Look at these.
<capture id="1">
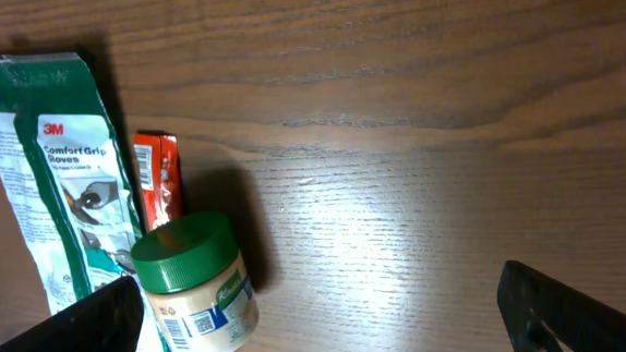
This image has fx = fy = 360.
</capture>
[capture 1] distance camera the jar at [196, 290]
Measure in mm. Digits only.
216

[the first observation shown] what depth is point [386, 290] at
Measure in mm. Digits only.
251

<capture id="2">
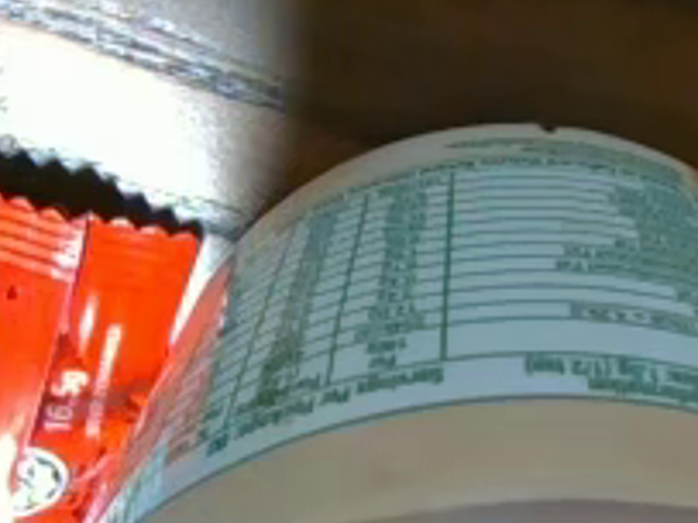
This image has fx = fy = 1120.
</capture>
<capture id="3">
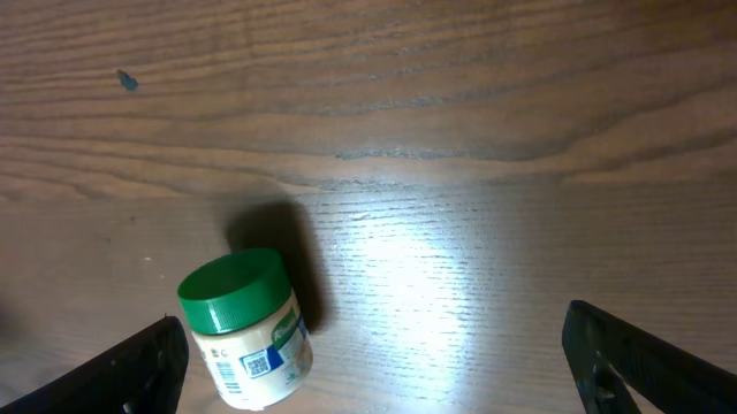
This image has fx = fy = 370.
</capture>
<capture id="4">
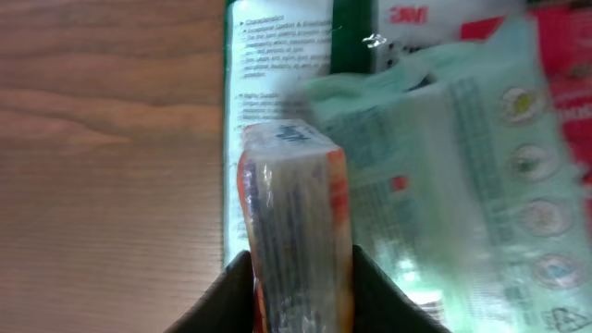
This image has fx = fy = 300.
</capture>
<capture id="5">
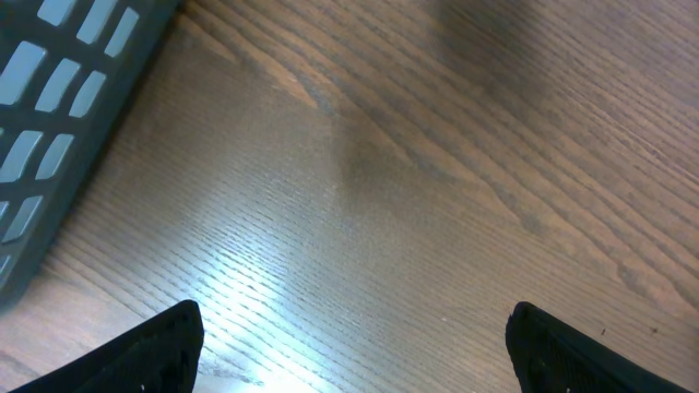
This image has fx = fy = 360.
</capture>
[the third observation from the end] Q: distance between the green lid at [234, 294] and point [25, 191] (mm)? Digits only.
239

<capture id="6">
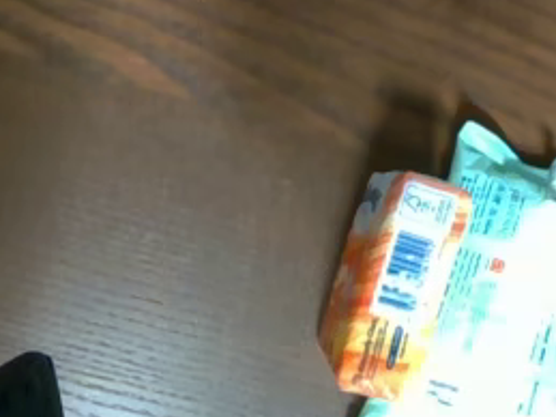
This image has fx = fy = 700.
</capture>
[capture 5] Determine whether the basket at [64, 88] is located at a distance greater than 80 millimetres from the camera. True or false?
true

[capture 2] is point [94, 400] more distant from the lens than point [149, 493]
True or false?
true

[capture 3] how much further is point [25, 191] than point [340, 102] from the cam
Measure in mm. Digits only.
94

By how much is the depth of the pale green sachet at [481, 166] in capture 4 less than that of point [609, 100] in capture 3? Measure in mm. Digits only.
77

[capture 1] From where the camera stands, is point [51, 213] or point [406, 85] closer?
point [406, 85]

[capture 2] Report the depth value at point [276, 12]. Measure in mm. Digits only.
100

